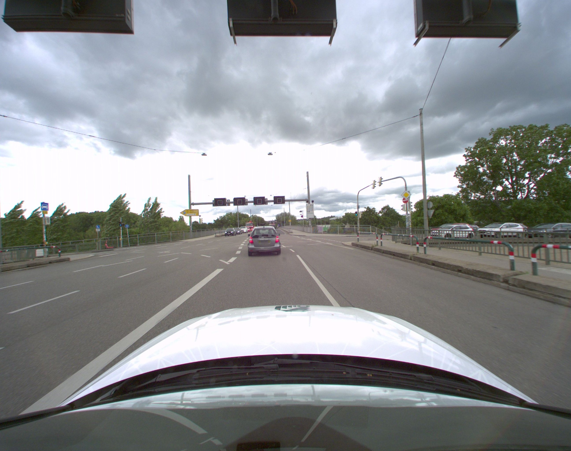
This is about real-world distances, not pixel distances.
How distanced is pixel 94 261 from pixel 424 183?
25.0 m

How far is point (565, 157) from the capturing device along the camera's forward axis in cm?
3177

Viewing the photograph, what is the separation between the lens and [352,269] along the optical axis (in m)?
7.21

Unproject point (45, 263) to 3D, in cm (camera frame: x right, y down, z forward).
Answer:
(-1362, 217, 1192)

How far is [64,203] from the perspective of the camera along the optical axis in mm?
28315

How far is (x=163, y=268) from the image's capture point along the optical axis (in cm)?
859

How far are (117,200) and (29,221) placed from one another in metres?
12.1

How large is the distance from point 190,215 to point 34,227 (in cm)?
2392

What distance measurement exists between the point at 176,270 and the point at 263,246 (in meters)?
4.00

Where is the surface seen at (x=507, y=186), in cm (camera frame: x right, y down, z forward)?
(3595, -616, 3520)

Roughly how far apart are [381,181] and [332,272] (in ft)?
63.6

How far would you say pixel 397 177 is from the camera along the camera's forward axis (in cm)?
2045

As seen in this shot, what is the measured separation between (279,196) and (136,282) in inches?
1155

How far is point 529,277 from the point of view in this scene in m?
4.61

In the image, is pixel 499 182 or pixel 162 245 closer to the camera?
pixel 162 245

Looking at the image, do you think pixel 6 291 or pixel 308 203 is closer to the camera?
pixel 6 291

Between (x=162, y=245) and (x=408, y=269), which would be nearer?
(x=408, y=269)

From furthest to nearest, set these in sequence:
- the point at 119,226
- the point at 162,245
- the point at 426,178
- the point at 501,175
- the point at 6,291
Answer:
the point at 501,175
the point at 119,226
the point at 162,245
the point at 426,178
the point at 6,291

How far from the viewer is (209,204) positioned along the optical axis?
34735mm

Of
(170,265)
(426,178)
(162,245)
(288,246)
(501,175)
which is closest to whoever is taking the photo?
(170,265)

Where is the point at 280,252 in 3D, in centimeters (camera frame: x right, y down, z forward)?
(-47, 144, 1098)

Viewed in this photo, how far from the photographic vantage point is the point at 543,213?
3250cm

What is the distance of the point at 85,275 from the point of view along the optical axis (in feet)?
26.8
